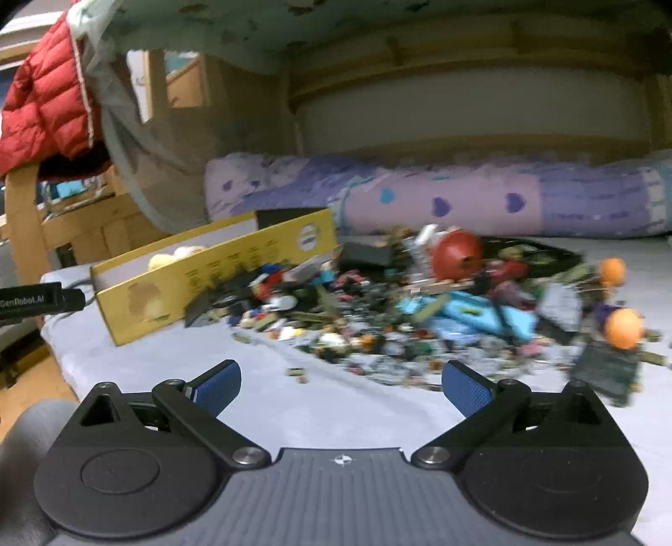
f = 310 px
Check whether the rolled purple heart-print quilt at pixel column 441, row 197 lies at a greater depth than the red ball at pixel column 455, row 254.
yes
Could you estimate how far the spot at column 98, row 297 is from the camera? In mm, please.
Approximately 361 mm.
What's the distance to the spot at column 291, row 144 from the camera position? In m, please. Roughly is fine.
Maybe 1.60 m.
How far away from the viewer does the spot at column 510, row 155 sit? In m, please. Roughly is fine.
Estimated at 1.24 m.
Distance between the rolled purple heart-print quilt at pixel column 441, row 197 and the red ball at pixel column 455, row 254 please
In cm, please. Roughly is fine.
Close to 35 cm.
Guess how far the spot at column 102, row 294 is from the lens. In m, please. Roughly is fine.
Around 0.36 m.
